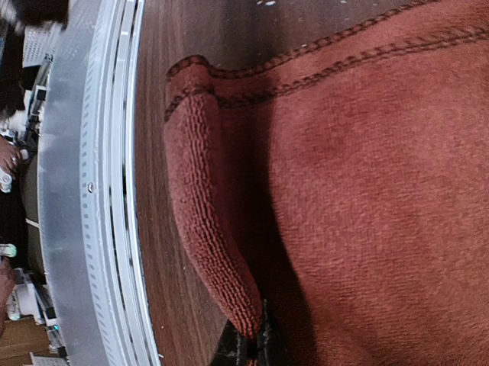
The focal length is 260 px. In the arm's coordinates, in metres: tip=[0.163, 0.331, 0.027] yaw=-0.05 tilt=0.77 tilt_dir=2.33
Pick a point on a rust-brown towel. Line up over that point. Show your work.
Rust-brown towel: pixel (328, 164)
Going straight down, the gripper lands at: (267, 310)
Offset right in the image: about 0.028 m
Offset up in the image: about 0.058 m
Image right, in the arm's axes = (cos(yaw), sin(yaw)) = (cos(-0.05), sin(-0.05)) = (0.999, -0.050)
Image up, in the arm's axes = (-sin(yaw), cos(yaw)) = (0.050, 0.999)
Move = offset right * image right + offset up * image up = 0.028 * (0.999, -0.050) + 0.058 * (0.050, 0.999) = (0.031, 0.057) m
Target = tip + move = (0.163, 0.331) + (0.031, 0.057) = (0.194, 0.388) m
Distance to move = sqrt(0.031^2 + 0.057^2) = 0.065 m
Lined up before the move (within 0.02 m)? 0.065 >= 0.02, so no
